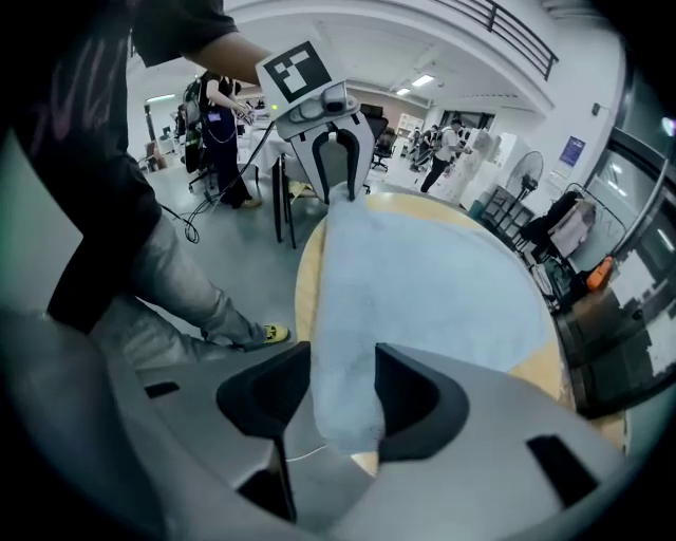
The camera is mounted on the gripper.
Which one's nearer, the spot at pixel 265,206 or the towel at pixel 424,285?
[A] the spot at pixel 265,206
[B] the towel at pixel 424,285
B
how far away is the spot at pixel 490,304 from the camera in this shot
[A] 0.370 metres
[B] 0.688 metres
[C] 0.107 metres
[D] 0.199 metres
D
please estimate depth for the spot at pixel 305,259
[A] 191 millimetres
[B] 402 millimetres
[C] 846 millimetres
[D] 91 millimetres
A
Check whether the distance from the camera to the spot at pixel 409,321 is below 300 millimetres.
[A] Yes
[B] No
A
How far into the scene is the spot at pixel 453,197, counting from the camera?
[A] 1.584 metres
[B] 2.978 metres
B
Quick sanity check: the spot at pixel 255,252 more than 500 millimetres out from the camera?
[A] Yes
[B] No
A
